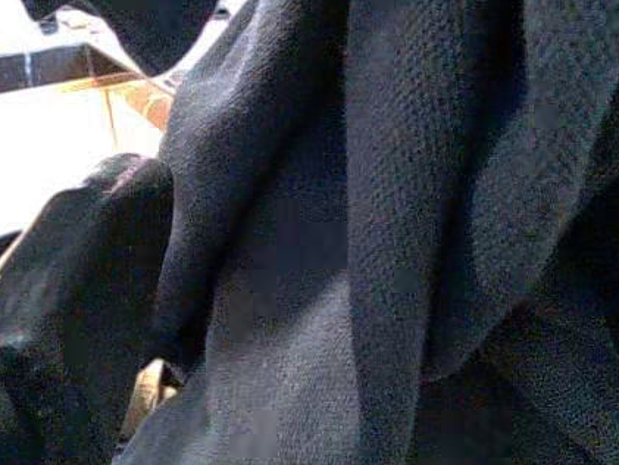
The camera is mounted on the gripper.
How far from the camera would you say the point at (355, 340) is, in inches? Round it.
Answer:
3 inches or so.
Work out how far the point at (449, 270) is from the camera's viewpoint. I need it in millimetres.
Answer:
72 millimetres from the camera.
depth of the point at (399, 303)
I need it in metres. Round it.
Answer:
About 0.07 metres.
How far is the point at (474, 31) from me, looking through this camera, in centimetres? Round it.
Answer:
About 6 centimetres.
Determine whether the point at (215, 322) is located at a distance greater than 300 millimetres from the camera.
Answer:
nope
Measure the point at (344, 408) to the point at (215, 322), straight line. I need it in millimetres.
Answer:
40 millimetres or so.
